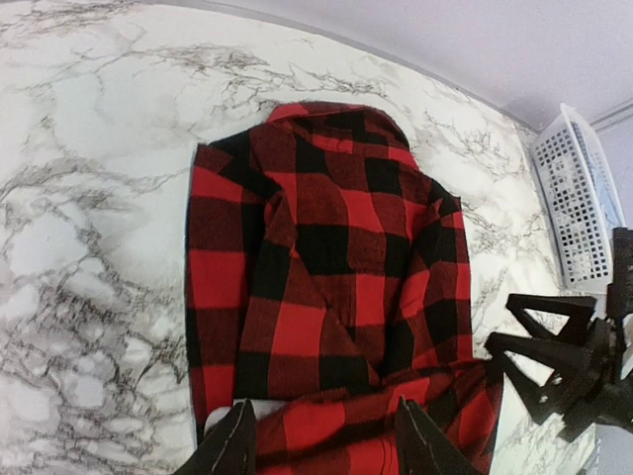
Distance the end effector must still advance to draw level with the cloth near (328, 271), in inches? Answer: ~6.0 in
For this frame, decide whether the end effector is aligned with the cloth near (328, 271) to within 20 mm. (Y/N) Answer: N
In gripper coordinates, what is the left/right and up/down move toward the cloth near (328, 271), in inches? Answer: 0.1 in to the right, then 1.3 in down
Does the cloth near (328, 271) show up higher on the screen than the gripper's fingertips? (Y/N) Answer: Y
